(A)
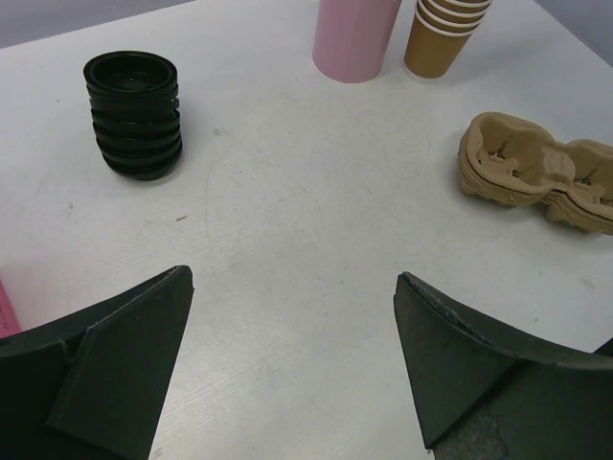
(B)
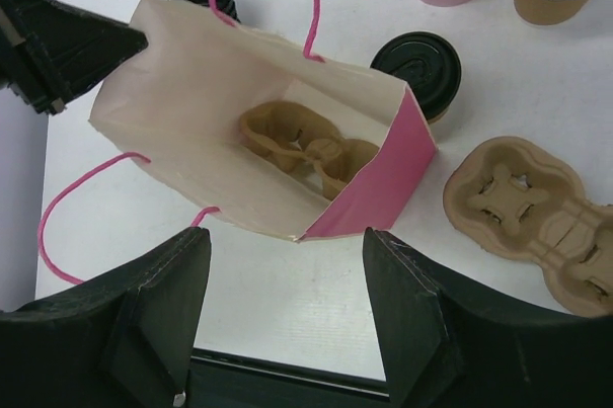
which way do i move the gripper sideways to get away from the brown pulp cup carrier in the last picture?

left

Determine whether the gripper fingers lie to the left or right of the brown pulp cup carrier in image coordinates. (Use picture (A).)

left

